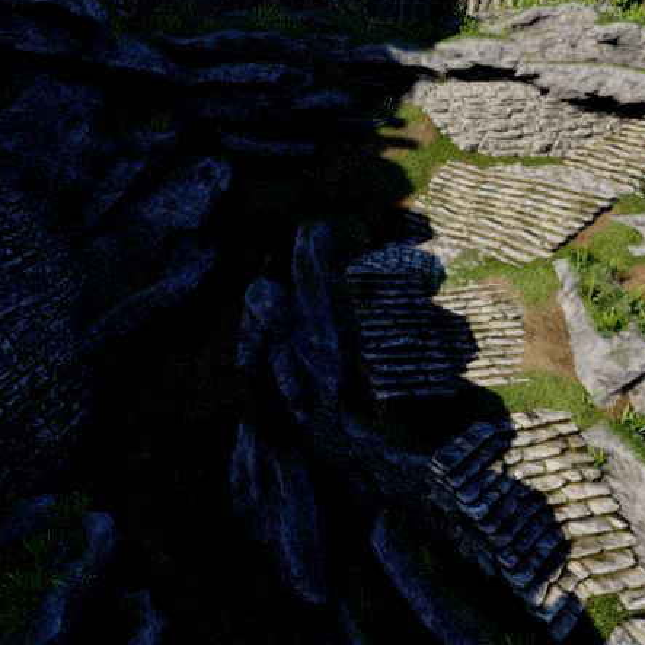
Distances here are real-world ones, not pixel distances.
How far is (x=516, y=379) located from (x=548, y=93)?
37.7ft

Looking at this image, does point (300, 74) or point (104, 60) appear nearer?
point (104, 60)

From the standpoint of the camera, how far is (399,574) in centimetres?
1130

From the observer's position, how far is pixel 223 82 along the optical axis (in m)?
13.3

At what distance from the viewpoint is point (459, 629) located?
10.4 m

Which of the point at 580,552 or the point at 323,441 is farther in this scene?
the point at 323,441

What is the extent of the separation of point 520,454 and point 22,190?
1351 centimetres

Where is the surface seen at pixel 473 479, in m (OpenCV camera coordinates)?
(3.18, 3.32, 10.98)

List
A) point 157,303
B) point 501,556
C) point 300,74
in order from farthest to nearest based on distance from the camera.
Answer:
1. point 300,74
2. point 157,303
3. point 501,556

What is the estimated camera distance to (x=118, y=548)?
36.4 ft

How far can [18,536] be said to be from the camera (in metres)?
9.82

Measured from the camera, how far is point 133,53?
11526 millimetres

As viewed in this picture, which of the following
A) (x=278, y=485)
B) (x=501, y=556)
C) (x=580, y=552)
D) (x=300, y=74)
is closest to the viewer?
(x=501, y=556)

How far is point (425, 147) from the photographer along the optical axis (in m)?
18.1

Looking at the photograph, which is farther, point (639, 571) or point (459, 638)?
point (639, 571)

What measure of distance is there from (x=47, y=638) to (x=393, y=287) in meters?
11.2

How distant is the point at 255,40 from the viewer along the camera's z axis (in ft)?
45.9

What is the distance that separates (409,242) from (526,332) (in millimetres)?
4726

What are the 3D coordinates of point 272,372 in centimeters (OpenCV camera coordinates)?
(-153, 140, 1394)

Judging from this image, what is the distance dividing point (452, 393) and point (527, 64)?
1273 centimetres

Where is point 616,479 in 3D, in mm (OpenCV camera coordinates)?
(6444, 3396, 11708)

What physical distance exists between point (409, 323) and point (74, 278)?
9530 millimetres

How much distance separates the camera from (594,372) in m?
12.4
